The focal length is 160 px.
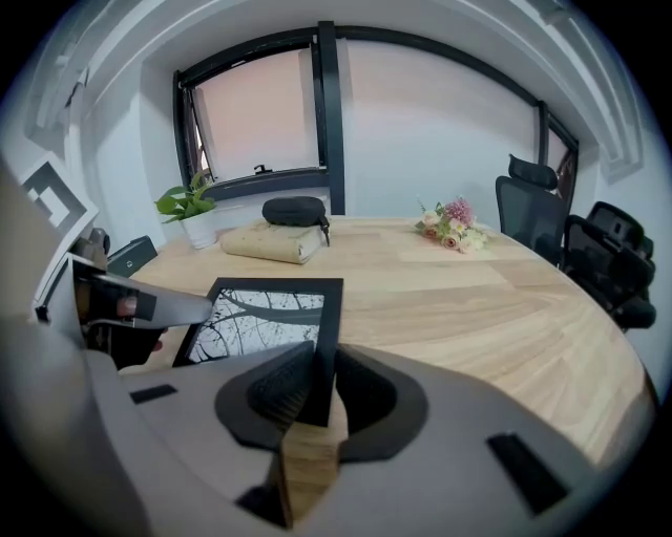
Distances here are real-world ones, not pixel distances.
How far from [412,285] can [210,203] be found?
51.7 cm

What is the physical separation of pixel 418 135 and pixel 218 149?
1.219 m

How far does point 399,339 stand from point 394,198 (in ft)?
3.011

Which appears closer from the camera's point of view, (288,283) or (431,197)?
(288,283)

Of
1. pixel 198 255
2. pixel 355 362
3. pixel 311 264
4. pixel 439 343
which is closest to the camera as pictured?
pixel 355 362

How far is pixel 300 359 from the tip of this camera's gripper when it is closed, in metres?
0.019

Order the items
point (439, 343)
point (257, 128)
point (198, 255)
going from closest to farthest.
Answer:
point (439, 343), point (198, 255), point (257, 128)

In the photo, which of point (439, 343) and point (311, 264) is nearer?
point (439, 343)

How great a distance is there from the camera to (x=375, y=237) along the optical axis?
1.200 ft

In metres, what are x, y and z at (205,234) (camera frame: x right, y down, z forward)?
(-0.358, -0.097, 0.383)

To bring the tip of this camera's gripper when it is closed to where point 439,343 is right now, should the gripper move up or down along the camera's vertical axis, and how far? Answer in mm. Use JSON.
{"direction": "down", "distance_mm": 21}

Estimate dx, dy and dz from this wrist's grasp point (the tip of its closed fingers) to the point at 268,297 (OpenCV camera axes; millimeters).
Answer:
(-50, -26, 33)

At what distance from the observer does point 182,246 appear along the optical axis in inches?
16.98

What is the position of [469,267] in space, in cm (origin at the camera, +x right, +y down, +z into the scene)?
(25.1, 0.0, 23.1)

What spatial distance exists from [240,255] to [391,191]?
861mm

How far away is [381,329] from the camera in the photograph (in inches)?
5.96

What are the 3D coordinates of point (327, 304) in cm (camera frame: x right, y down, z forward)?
(-0.2, 3.0, 12.8)

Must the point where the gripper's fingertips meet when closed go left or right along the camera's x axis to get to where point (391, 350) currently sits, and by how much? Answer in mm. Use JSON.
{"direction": "right", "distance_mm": 63}

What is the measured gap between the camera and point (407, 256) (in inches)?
10.99

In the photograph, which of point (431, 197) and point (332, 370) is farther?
point (431, 197)

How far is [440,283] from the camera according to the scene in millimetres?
205

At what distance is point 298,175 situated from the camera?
75.0cm

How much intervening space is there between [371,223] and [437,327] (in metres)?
0.377

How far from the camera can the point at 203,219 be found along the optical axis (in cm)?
35.9

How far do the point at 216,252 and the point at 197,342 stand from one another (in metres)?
0.312

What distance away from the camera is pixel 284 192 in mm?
829

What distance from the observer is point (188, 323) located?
4.13 inches
